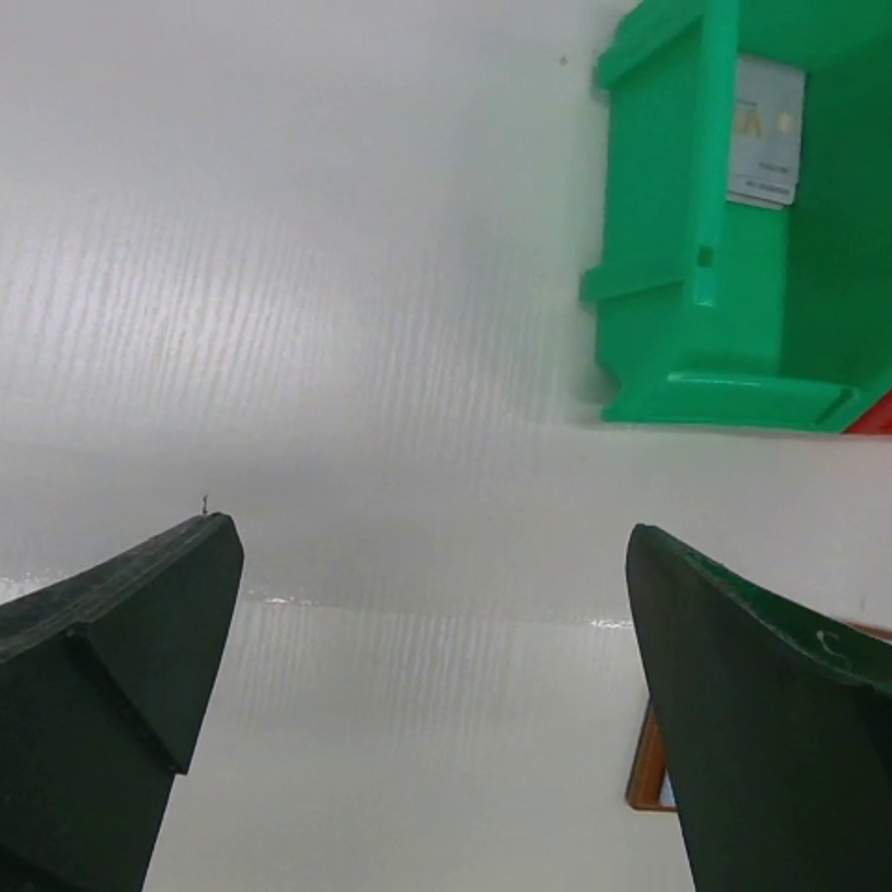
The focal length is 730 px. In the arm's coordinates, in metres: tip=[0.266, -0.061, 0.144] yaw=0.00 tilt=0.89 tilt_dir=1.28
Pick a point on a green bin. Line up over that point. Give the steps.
Green bin: at (744, 314)
Spot straight below the gripper: (325, 478)
Offset right in the picture: about 0.193 m
Offset up in the picture: about 0.071 m
Picture right, in the arm's axes = (cos(yaw), sin(yaw)) = (cos(0.00), sin(0.00)) = (1.000, 0.000)
Picture up, in the arm's axes = (-sin(yaw), cos(yaw)) = (0.000, 1.000)
Move = offset right * picture right + offset up * picture up = 0.193 * (1.000, 0.000) + 0.071 * (0.000, 1.000) = (0.193, 0.071) m
New position = tip + move = (0.266, -0.061) + (0.193, 0.071) = (0.459, 0.010) m
Length of the move = sqrt(0.193^2 + 0.071^2) = 0.206 m
Already lined up (within 0.02 m)? 0.206 >= 0.02, so no
